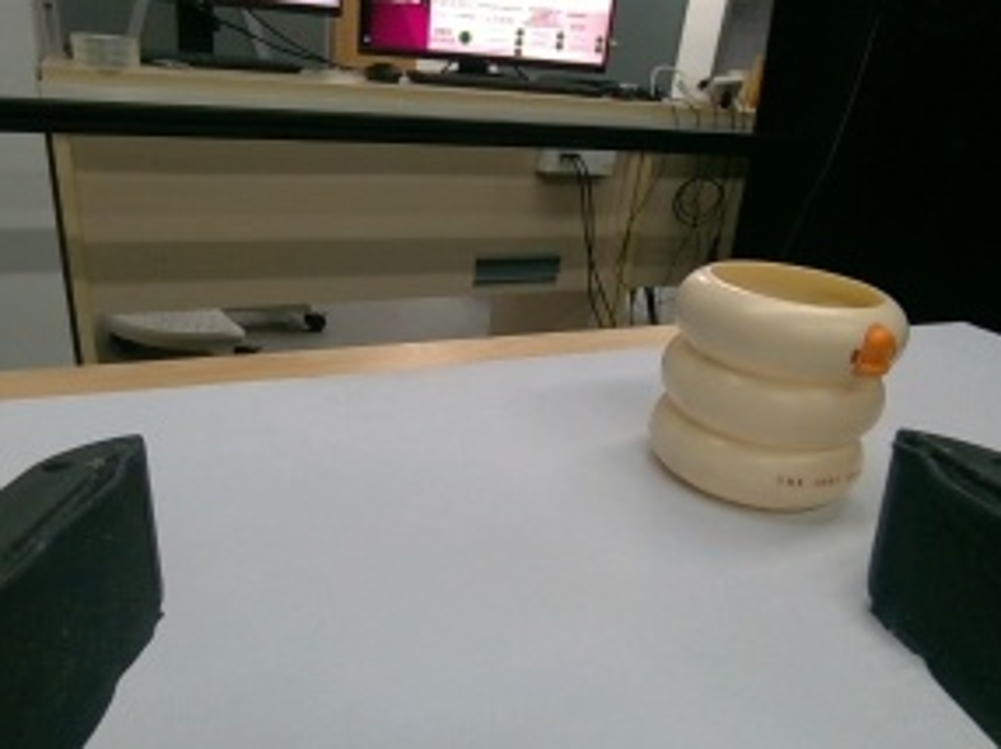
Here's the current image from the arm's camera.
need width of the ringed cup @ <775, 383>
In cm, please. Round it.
10 cm
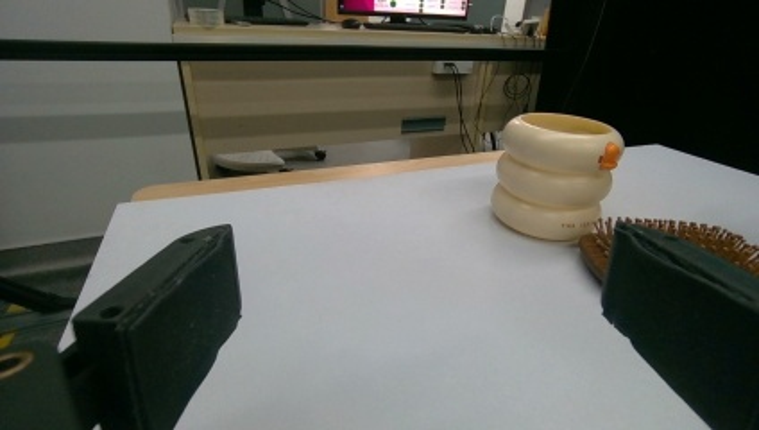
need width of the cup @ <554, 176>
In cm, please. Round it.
10 cm
